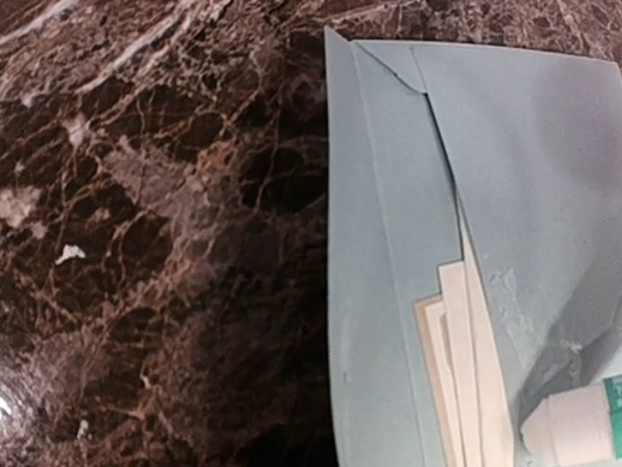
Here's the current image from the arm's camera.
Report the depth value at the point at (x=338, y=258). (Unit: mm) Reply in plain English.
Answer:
From the lens, the point at (x=338, y=258) is about 108 millimeters away.
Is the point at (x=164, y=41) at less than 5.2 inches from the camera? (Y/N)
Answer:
Y
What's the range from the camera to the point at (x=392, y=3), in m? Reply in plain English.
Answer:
From the lens, the point at (x=392, y=3) is about 0.119 meters away.
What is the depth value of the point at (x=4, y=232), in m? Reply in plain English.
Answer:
The depth of the point at (x=4, y=232) is 0.086 meters.
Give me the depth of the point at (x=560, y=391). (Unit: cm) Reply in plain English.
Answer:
From the lens, the point at (x=560, y=391) is about 12.6 centimeters away.
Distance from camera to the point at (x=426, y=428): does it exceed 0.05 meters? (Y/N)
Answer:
Y
